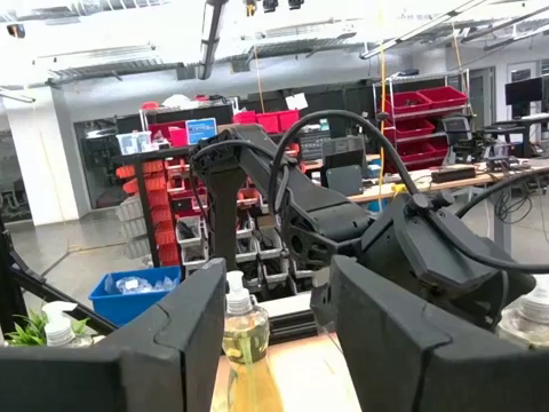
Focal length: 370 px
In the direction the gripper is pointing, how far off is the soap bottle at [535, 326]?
0.161 m.
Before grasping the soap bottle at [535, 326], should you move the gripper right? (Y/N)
Y.
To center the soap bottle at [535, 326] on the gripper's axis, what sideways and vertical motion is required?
0.245 m to the right, then 0.150 m down.
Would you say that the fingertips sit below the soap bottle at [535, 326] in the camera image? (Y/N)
N.
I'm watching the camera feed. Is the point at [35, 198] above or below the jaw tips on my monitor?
Above.
